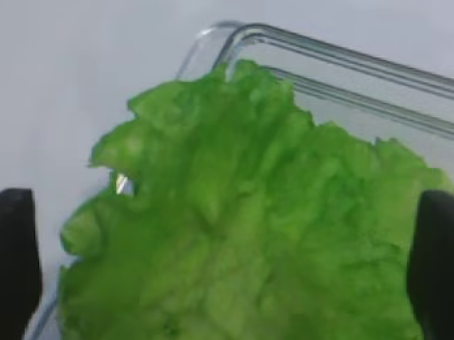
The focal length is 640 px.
Q1. Are you pointing at the lettuce located at x=236, y=302 closely enough that the miss is under 0.6in?
Options: No | Yes
A1. No

Q2. tcp to the lettuce located at x=236, y=302 along the approach axis, how far
Roughly is fine.
A2. 1in

